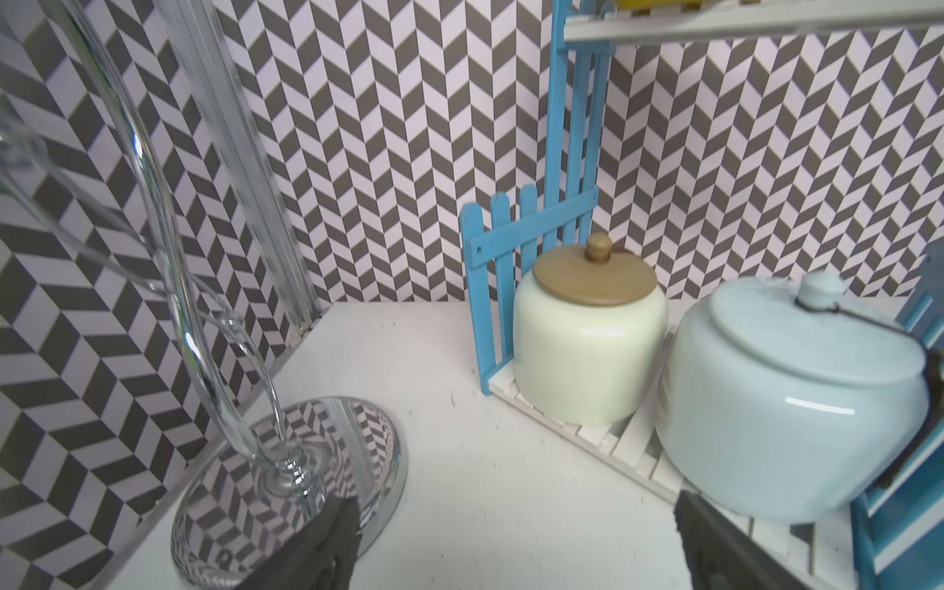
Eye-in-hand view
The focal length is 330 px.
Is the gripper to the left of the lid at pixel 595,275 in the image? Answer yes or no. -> Yes
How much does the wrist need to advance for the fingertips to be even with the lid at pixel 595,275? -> 185 millimetres
